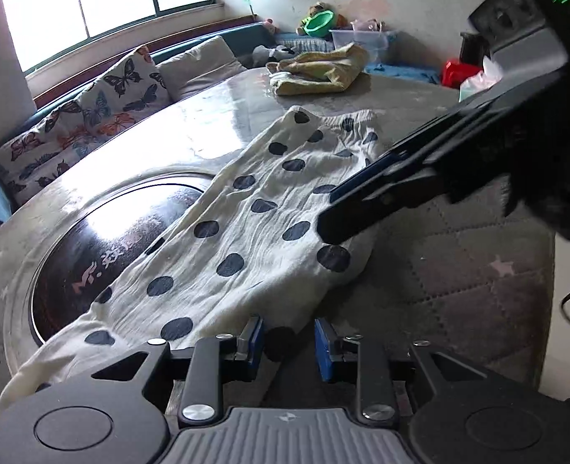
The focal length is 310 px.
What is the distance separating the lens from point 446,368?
0.08 metres

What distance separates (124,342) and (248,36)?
2.55 metres

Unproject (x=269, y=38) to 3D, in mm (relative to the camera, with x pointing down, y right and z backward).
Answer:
(-1645, -136, -2244)

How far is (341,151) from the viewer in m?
0.32

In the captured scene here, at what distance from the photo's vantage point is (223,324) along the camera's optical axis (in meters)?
0.17

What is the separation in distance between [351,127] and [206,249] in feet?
0.72

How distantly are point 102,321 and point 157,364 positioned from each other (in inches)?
5.73

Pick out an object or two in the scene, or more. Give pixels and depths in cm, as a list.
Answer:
- round dark hob (93, 255): 27.2 cm
- grey quilted star cover (474, 280): 18.5 cm
- crumpled yellow cloth (316, 67): 52.6 cm

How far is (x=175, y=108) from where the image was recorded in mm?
589

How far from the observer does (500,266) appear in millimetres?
189

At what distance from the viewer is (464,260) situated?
200mm

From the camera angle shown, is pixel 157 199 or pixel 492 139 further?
pixel 157 199

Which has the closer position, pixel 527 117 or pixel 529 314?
pixel 527 117

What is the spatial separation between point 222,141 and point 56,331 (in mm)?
313

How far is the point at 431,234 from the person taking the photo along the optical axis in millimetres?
224

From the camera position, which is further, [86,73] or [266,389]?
[86,73]

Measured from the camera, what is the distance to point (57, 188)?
42.0 cm

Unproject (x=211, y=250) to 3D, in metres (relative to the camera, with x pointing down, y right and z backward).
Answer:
(0.014, -0.057, -0.236)
